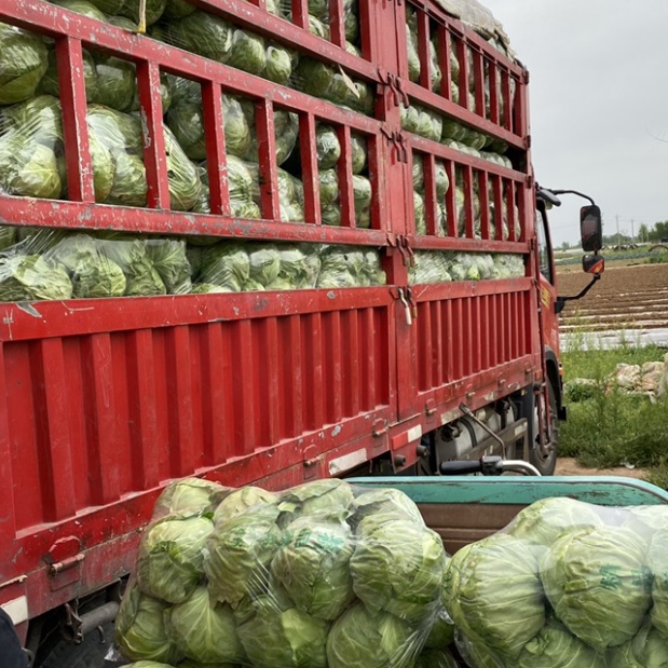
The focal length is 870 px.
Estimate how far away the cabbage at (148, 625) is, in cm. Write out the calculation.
Edges: (135, 587), (135, 661)
Actual size ≈ 16.9 cm
Size in pixels = 661 - 587 = 74 px
Distance = focal length · actual size / size in pixels = 870 · 16.9 / 74 = 198.7 cm
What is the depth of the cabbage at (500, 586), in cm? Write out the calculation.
Edges: (498, 534), (498, 652)
Actual size ≈ 22.0 cm
Size in pixels = 652 - 534 = 118 px
Distance = focal length · actual size / size in pixels = 870 · 22.0 / 118 = 162.2 cm
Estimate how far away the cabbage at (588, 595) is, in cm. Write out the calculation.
Edges: (600, 525), (600, 651)
Actual size ≈ 22.3 cm
Size in pixels = 651 - 525 = 126 px
Distance = focal length · actual size / size in pixels = 870 · 22.3 / 126 = 154.0 cm
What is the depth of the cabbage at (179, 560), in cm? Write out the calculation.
Edges: (173, 517), (173, 604)
Actual size ≈ 19.8 cm
Size in pixels = 604 - 517 = 87 px
Distance = focal length · actual size / size in pixels = 870 · 19.8 / 87 = 198.0 cm
